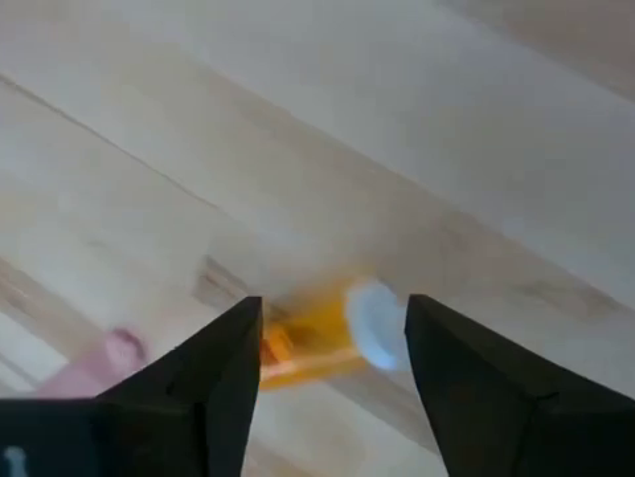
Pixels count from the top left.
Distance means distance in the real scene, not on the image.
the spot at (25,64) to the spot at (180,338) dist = 0.12m
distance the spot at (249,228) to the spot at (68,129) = 0.08m
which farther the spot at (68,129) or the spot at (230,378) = the spot at (68,129)
